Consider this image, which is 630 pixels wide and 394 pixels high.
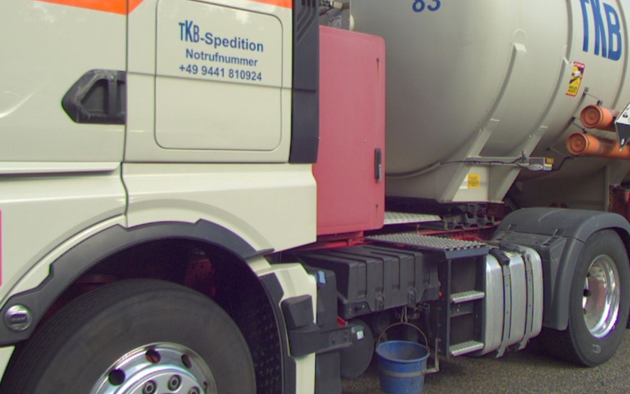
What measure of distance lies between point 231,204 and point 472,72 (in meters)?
2.28

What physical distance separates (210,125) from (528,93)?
281 centimetres

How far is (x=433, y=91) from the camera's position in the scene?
14.3 ft

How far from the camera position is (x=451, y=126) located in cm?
444

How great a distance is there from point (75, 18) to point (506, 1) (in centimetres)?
293

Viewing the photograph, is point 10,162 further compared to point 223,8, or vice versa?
point 223,8

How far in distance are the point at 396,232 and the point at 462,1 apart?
188 centimetres

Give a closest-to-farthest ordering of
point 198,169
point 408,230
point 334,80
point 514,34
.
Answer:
point 198,169 → point 334,80 → point 514,34 → point 408,230

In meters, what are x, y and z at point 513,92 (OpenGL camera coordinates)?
(1.38, 0.70, -4.42)

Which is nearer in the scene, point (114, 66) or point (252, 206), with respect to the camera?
point (114, 66)

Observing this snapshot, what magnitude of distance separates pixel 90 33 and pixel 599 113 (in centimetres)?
389

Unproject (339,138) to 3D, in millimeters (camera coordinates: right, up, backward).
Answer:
(133, 304, -3440)

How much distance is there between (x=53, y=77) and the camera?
216 centimetres

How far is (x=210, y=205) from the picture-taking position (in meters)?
2.57

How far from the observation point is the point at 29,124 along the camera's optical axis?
2.12 meters

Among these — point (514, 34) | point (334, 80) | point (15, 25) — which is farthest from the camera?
point (514, 34)

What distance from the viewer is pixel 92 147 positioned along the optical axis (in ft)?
7.50

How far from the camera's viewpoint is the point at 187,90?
8.18ft

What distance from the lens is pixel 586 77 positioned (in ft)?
16.2

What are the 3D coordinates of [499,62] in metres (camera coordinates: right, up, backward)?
(1.24, 0.87, -4.25)

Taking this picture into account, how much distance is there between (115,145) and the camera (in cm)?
233

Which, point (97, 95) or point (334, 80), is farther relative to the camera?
point (334, 80)

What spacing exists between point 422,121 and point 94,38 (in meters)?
2.73
